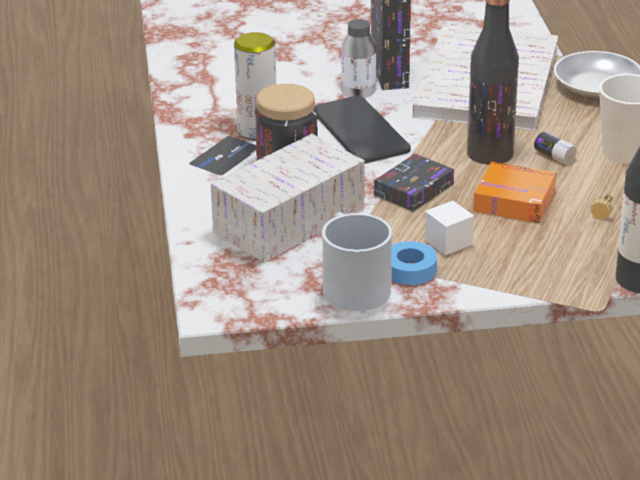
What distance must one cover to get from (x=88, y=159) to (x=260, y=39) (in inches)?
60.34

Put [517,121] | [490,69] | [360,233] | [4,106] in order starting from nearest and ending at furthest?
[360,233] → [490,69] → [517,121] → [4,106]

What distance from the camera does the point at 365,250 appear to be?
73.28 inches

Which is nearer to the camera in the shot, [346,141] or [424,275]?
[424,275]

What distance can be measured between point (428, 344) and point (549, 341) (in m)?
0.218

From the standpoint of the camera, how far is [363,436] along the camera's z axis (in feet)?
9.411

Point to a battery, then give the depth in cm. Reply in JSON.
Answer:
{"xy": [555, 148], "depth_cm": 215.5}

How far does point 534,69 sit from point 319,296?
1.906 feet

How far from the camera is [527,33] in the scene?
2425 mm

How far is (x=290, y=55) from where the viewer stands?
2423 mm

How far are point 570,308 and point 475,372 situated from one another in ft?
3.611

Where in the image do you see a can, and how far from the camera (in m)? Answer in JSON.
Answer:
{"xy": [252, 76], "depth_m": 2.167}

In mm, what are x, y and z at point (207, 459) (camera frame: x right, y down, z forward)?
(-185, 362, 2824)

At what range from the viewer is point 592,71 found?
2.358 meters

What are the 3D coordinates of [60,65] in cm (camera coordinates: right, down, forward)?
(-60.6, -40.8, 400.4)

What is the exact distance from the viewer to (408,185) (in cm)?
208.0

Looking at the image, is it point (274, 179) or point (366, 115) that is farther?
point (366, 115)

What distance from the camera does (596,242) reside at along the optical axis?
2.012m

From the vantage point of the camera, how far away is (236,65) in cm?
217.4
